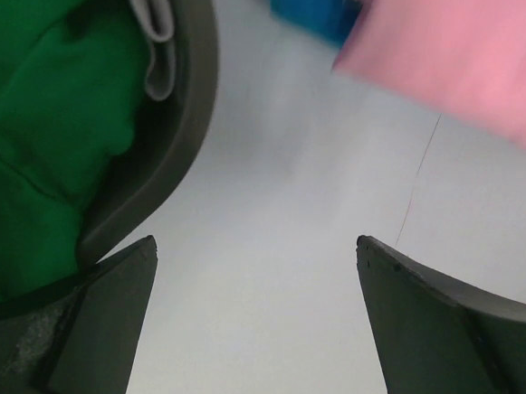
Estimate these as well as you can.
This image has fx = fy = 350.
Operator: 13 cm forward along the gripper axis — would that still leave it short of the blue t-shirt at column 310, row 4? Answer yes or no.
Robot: No.
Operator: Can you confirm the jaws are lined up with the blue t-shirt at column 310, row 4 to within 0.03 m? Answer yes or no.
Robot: No.
